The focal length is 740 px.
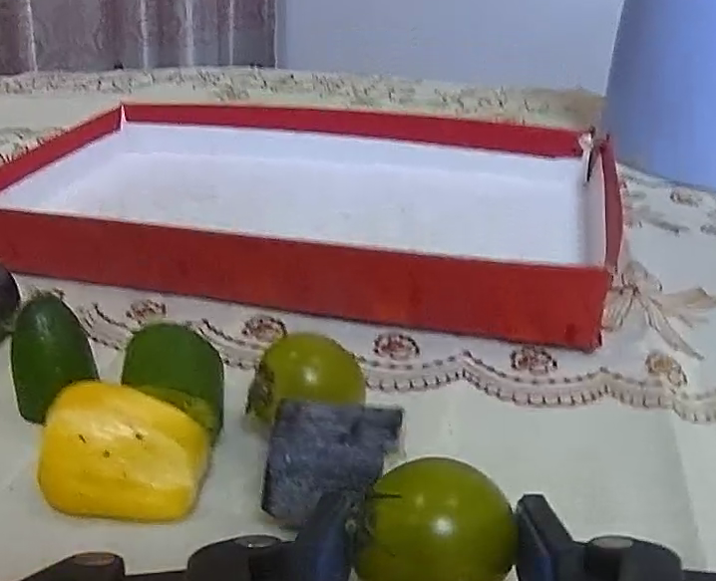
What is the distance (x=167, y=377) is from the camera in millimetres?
215

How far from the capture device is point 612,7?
110.5 cm

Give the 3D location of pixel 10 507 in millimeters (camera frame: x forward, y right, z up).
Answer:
(199, -105, -63)

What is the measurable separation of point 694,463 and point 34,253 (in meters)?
0.290

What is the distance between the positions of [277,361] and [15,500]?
9.2 centimetres

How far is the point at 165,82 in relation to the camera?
0.692 metres

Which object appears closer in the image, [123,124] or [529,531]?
[529,531]

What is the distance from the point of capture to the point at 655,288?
328 mm

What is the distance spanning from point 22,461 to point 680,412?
22.6 centimetres

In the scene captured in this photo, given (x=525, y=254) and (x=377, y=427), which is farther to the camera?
(x=525, y=254)

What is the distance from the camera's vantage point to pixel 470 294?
0.278 m

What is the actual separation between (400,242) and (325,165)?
116 millimetres

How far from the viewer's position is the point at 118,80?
0.721m

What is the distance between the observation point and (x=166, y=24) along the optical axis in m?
1.326

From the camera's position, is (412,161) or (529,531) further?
(412,161)

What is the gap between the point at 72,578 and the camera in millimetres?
82

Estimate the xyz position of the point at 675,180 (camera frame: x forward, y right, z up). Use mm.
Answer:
(479, 218, 78)

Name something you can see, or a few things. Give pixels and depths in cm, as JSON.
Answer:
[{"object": "dark blue-grey cut block", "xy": [321, 459], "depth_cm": 18.3}, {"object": "small round green tomato", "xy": [438, 536], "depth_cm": 12.5}]
